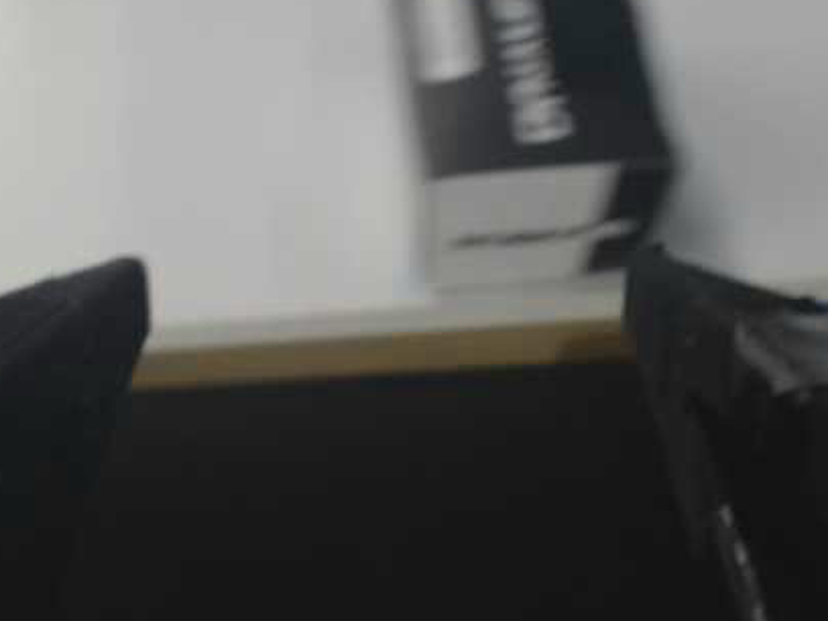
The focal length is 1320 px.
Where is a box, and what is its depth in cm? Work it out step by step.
Position in the image: (536, 82)
Endpoints: (409, 110), (651, 81)
Span in the image = √((651 - 409)² + (110 - 81)²) = 244 px
True span ≈ 4.6 cm
Distance from the camera = focal length · true span / span in the image = 1320 · 4.6 / 244 = 24.9 cm
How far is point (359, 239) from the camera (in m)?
0.300
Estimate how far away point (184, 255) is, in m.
0.299
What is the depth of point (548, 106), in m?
0.247
